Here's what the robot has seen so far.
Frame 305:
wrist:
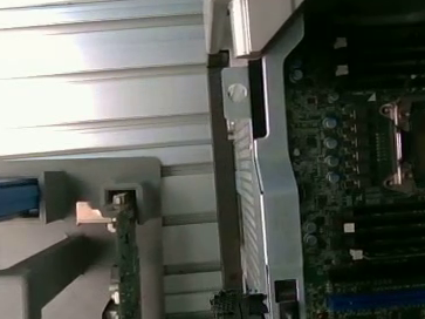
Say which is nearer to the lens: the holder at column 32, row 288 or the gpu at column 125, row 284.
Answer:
holder
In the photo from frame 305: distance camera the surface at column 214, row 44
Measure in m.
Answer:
0.292
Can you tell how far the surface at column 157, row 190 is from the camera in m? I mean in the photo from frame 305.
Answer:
0.366
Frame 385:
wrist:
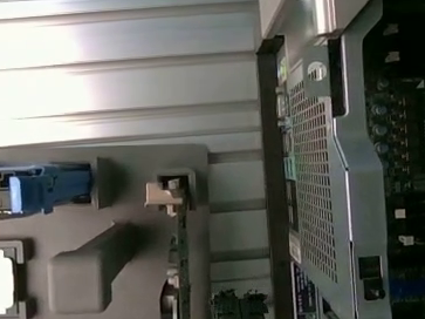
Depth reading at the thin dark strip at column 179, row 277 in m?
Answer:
0.287
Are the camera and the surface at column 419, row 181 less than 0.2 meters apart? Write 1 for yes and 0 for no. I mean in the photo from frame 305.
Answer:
0
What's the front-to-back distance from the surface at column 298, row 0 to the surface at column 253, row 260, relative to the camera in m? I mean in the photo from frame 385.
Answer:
0.132
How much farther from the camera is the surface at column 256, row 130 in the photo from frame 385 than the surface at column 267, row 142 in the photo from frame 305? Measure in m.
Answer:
0.153
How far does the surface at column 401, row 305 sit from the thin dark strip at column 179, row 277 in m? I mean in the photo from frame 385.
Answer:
0.184
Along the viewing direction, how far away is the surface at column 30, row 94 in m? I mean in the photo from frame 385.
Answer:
0.370
